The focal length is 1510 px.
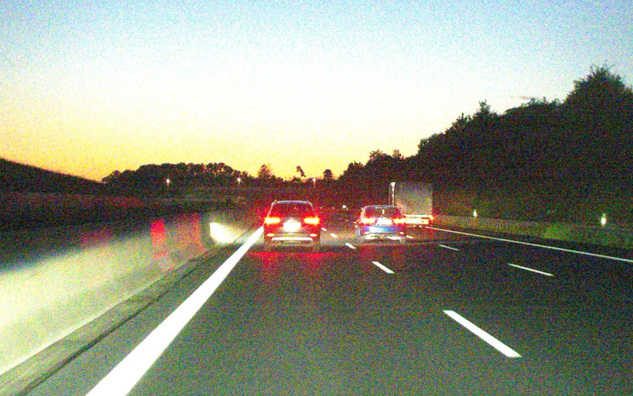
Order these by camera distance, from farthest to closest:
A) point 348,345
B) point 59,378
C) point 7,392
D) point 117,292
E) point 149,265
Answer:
point 149,265, point 117,292, point 348,345, point 59,378, point 7,392

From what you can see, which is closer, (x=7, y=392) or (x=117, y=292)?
(x=7, y=392)

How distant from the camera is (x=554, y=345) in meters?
16.5

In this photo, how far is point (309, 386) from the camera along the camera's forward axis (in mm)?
12711

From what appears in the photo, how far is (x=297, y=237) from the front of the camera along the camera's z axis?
145ft

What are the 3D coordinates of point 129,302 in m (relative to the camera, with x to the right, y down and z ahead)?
(-2.75, 1.52, 22.20)

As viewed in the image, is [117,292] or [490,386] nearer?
[490,386]

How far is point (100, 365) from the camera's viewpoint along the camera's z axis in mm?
13952

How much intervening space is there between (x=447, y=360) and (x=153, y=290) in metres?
11.2

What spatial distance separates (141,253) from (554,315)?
803 centimetres

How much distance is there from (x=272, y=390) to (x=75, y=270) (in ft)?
21.2

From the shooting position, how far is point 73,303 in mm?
17728

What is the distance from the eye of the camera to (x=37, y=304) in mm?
15422

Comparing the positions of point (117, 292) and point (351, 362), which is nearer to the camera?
point (351, 362)

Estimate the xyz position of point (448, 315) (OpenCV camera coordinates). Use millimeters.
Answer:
(1776, 1568, 20331)

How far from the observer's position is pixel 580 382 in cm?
1319

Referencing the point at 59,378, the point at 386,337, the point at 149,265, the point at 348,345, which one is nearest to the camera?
the point at 59,378

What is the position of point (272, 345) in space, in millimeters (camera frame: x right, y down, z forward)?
(-474, 1562, 16068)

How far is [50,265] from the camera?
16428mm

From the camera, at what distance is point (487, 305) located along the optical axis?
22447 millimetres

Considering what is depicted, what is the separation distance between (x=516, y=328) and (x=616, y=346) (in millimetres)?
2407

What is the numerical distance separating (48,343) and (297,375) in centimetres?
294

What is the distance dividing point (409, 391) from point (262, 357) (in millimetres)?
2854
